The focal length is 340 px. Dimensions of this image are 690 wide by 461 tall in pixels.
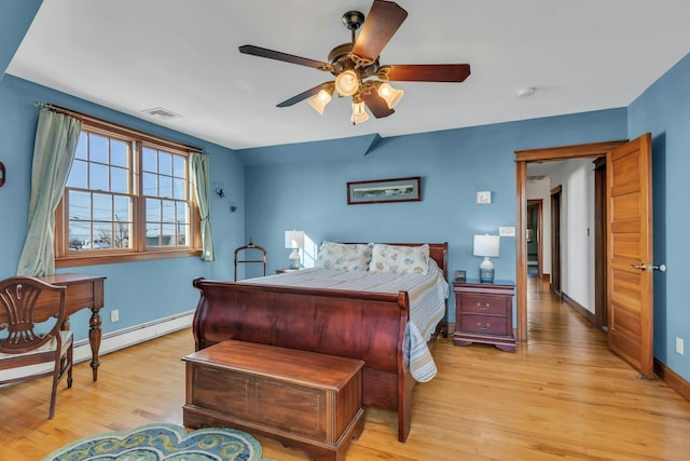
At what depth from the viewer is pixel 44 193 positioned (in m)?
2.92

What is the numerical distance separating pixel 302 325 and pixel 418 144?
2986 mm

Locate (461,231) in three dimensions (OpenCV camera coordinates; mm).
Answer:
(1455, 13, 4176)

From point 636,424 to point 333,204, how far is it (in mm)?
3795

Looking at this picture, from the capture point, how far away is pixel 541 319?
15.5 ft

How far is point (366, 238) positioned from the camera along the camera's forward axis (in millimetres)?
4668

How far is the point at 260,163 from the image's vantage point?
17.6 feet

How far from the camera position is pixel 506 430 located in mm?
2090

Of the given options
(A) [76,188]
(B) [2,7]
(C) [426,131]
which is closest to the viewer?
(B) [2,7]

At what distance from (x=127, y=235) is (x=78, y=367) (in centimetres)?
138

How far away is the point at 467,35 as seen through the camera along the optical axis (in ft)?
7.15

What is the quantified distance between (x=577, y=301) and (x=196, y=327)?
17.7 ft

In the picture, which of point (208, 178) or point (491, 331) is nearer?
point (491, 331)

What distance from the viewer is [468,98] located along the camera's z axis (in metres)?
3.25

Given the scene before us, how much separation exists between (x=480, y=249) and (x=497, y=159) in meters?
1.15

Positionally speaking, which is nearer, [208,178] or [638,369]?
[638,369]

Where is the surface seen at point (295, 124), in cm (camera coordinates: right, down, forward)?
(-59, -127, 402)

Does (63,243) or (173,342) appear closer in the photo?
(63,243)

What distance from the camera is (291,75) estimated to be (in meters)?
2.69

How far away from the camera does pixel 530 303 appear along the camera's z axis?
18.6ft

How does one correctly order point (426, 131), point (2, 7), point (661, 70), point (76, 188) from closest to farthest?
point (2, 7) < point (661, 70) < point (76, 188) < point (426, 131)

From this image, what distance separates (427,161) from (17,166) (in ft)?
13.5

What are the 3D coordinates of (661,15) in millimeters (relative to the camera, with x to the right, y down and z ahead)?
(1876, -1272, 1991)
